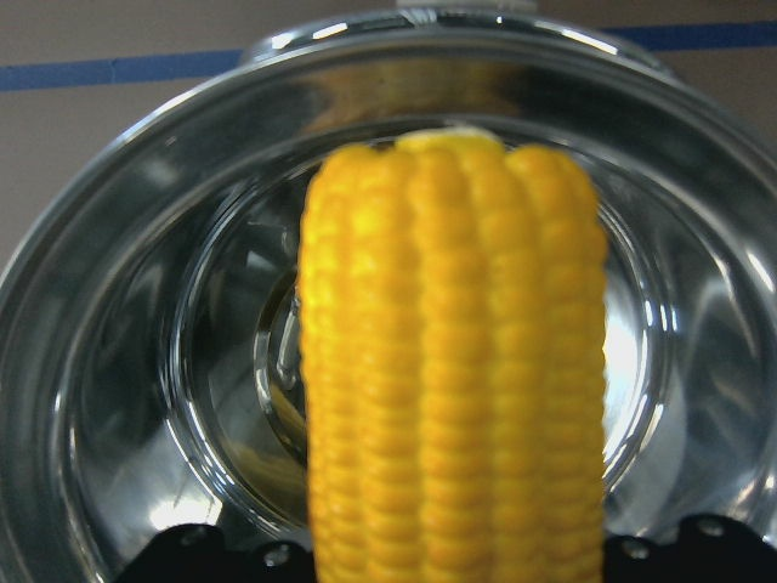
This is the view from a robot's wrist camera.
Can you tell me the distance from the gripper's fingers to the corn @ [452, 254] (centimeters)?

Approx. 9.7 centimeters.

